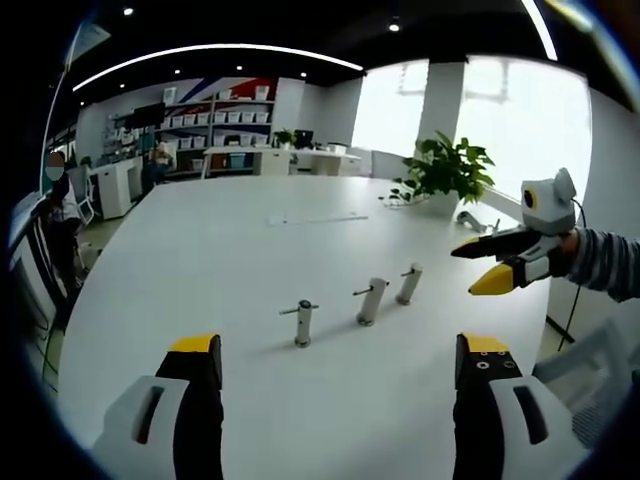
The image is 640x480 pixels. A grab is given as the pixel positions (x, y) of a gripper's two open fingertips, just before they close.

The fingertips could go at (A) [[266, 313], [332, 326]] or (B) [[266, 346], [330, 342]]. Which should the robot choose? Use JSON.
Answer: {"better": "A", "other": "misses"}

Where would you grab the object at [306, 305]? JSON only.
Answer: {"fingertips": [[260, 318], [335, 329]]}

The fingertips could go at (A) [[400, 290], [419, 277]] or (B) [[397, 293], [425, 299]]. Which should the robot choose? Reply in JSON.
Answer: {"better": "A", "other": "misses"}

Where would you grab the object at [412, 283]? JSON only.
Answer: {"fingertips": [[397, 280], [422, 285]]}

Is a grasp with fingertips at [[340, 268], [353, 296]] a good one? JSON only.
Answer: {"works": false, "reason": "finger_hits_object"}

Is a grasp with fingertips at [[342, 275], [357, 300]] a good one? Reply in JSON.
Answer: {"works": false, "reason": "finger_hits_object"}

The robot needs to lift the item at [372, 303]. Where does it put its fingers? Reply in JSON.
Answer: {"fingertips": [[361, 288], [379, 316]]}

